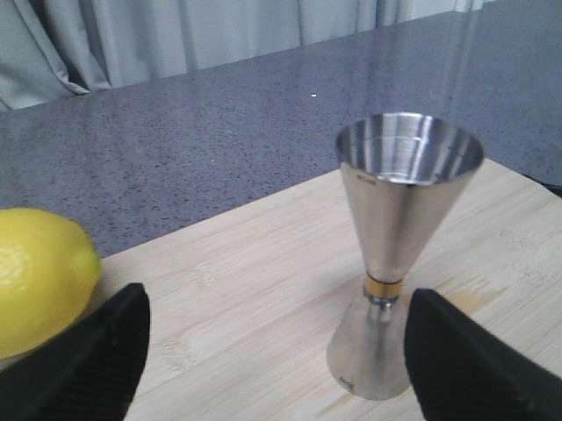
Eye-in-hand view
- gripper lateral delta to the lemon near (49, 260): 9.7 cm left
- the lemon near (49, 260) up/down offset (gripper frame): 2.1 cm down
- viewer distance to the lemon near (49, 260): 18.6 cm
